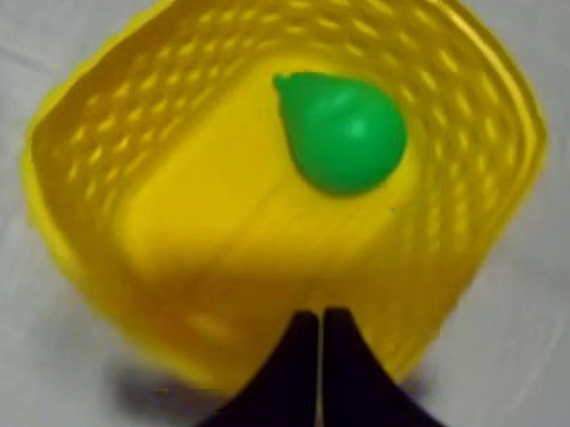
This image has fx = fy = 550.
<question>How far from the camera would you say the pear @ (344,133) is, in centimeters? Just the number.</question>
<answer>27.4</answer>
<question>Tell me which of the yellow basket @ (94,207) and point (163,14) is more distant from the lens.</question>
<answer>yellow basket @ (94,207)</answer>
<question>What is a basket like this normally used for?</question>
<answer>It is used for holding or carrying small items.</answer>
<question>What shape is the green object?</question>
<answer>It is rounded at one end and narrows to a small tip, like a teardrop.</answer>
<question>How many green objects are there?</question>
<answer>Just one.</answer>
